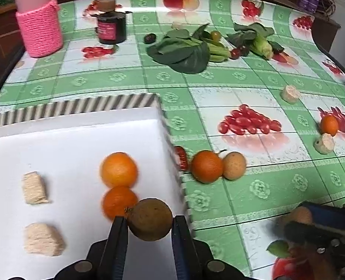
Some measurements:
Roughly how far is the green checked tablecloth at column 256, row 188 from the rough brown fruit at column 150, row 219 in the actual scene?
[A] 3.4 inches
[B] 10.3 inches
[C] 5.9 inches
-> C
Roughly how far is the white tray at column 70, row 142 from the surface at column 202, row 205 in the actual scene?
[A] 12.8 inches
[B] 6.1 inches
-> B
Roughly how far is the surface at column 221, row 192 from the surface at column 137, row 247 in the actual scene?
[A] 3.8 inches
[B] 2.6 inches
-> A
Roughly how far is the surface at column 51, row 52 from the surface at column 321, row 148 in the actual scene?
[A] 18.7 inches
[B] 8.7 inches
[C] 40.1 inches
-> A
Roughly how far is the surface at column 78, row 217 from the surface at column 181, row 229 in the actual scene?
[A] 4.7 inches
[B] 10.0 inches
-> A
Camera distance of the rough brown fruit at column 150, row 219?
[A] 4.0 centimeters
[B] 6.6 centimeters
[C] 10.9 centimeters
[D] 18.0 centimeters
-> C
